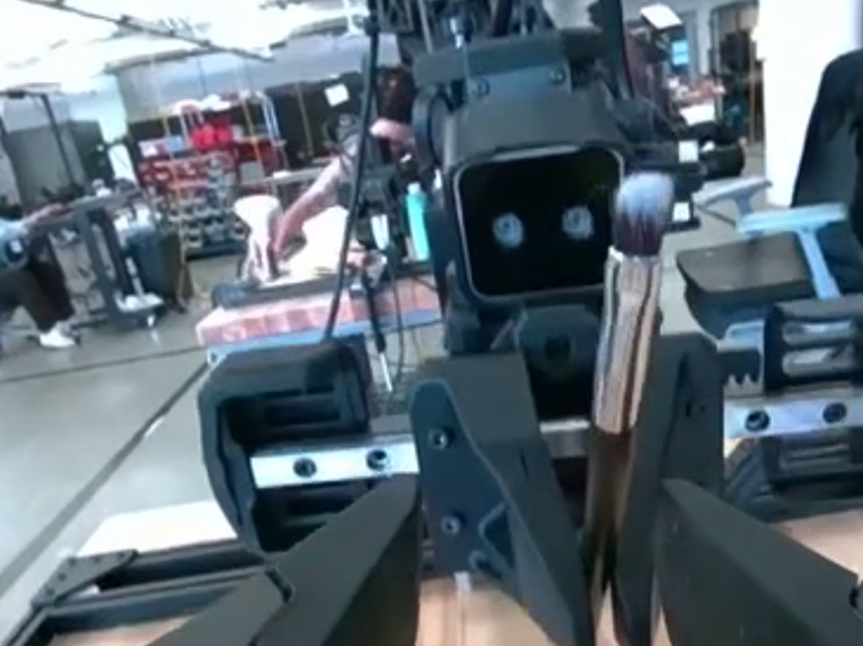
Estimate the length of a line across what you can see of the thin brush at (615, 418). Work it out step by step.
Physical span: about 7.9 cm
Endpoints: (592, 597), (647, 176)
Span in pixels = sqrt((647 - 592)^2 + (597 - 176)^2) = 425 px
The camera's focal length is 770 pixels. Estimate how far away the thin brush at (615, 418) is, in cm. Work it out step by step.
Distance = focal length * physical span / span in pixels = 770 * 7.9 / 425 = 14.3 cm
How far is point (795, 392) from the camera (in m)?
0.203
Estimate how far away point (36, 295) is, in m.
4.816
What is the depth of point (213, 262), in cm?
510.8
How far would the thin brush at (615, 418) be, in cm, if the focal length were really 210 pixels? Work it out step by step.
Distance = focal length * physical span / span in pixels = 210 * 7.9 / 425 = 3.9 cm
